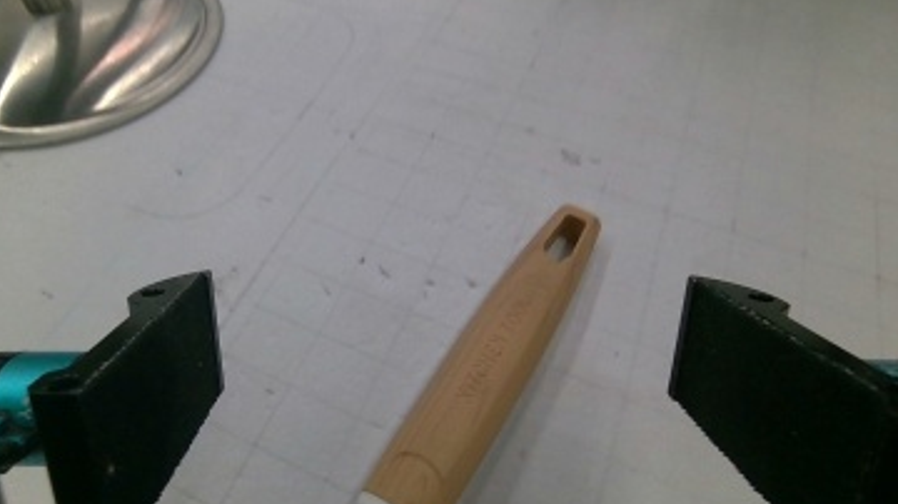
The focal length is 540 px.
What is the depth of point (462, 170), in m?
0.22
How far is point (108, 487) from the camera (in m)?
0.07
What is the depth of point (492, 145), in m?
0.22
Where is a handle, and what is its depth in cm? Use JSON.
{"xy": [440, 442], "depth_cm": 13.6}
